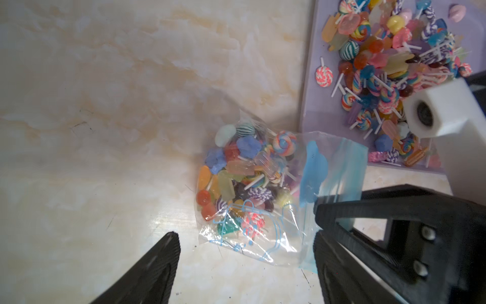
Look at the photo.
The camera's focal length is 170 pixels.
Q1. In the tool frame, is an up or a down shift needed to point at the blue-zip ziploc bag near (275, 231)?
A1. Go down.

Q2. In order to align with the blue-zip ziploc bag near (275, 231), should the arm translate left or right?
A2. Right, no doubt.

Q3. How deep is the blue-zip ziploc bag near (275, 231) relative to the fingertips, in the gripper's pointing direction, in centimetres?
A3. I'd say 4.5 cm.

